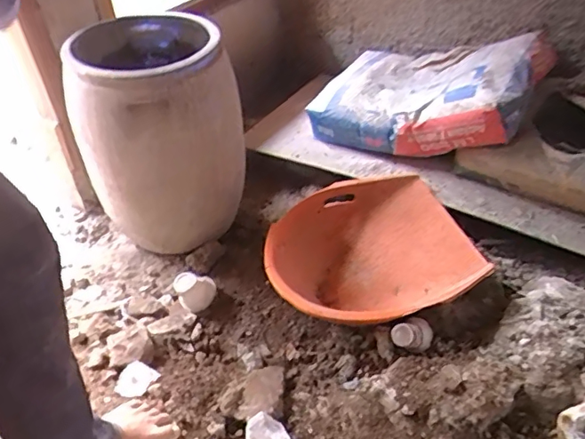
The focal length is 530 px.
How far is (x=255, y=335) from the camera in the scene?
117.8cm

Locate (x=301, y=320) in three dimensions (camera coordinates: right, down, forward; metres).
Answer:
(0.021, 0.225, 1.183)

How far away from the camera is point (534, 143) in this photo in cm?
102.1

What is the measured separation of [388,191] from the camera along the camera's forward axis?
48.13 inches

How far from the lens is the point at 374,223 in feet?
4.023

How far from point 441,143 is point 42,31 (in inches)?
37.75

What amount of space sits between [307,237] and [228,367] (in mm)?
368

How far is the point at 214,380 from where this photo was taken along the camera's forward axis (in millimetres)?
1076

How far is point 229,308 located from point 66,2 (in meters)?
0.806

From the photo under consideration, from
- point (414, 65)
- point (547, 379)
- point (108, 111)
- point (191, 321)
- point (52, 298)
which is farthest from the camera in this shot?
point (414, 65)

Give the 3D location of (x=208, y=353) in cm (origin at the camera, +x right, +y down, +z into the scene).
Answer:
(-17.8, 28.3, 112.3)

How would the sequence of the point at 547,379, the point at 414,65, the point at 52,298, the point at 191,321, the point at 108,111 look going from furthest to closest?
1. the point at 414,65
2. the point at 191,321
3. the point at 108,111
4. the point at 547,379
5. the point at 52,298

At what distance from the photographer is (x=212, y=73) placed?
1.082 metres

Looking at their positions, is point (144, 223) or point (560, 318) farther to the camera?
point (144, 223)

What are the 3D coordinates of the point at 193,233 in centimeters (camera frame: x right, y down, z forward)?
(-23.5, 3.3, 125.9)

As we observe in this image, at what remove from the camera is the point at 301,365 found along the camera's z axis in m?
1.092

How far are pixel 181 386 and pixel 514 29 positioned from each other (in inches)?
41.18

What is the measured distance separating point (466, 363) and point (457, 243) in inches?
9.39

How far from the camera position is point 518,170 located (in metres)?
1.081

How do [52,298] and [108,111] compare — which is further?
[108,111]

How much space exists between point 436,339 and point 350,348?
177 mm

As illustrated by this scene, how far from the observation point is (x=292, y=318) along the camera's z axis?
1185 millimetres

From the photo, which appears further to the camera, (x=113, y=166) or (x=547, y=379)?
(x=113, y=166)
